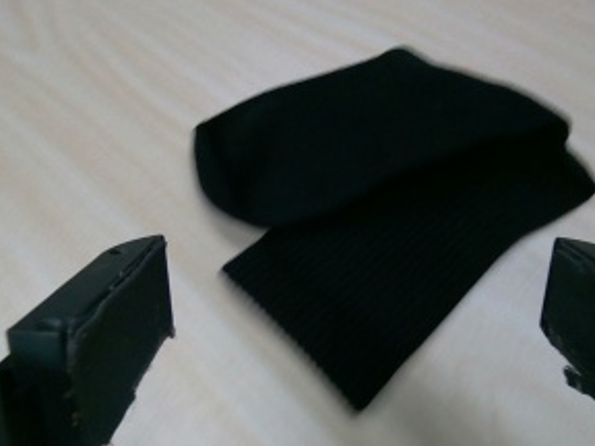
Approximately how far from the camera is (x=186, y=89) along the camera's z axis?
230 mm

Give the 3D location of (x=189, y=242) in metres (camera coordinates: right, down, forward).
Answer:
(-0.046, 0.008, 0.194)

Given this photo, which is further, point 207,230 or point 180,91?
point 180,91

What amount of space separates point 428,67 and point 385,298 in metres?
0.115

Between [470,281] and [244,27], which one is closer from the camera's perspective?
[470,281]

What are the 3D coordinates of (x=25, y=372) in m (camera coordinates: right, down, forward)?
(-0.037, 0.020, 0.062)

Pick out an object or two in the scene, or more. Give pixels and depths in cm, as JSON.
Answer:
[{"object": "folded sock", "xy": [395, 188], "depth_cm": 18.5}]

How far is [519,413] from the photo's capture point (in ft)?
0.484

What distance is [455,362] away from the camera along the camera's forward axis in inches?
6.21

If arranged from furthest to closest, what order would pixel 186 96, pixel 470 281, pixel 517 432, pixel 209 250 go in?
pixel 186 96
pixel 209 250
pixel 470 281
pixel 517 432

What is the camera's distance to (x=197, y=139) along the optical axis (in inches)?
8.38

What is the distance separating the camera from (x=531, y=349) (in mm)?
155

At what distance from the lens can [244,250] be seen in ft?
0.614

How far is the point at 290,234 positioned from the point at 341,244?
2.2cm

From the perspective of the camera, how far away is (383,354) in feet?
0.528

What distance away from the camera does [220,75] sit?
230 mm

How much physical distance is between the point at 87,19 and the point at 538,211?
26.1cm

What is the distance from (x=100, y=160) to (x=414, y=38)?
165 mm
